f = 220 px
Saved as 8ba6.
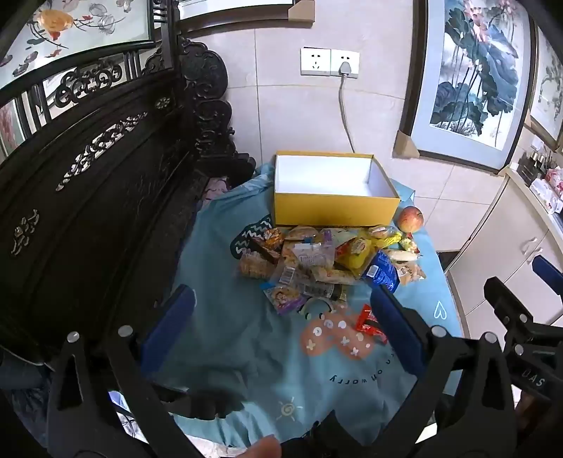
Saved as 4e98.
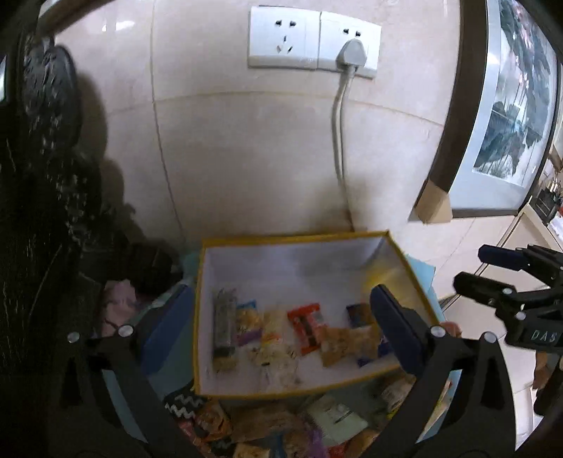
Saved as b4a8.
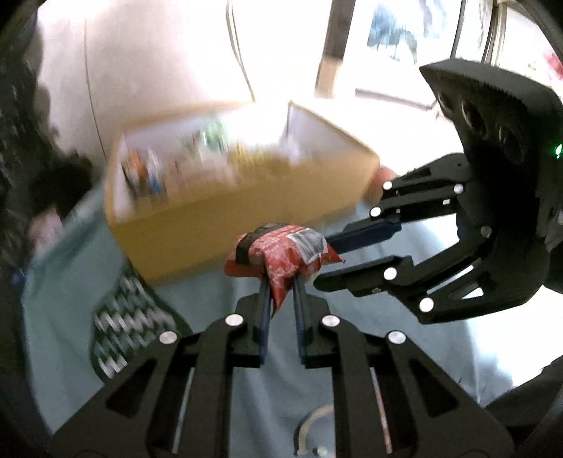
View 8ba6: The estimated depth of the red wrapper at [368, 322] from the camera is 38 centimeters.
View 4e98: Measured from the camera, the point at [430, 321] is 24 centimeters away.
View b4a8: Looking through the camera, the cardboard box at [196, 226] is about 19 centimeters away.
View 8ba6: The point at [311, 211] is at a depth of 53 centimeters.
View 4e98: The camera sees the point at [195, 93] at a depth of 23 centimeters.
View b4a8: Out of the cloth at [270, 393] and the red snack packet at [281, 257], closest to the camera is the red snack packet.
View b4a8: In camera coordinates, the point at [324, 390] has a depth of 17 centimeters.
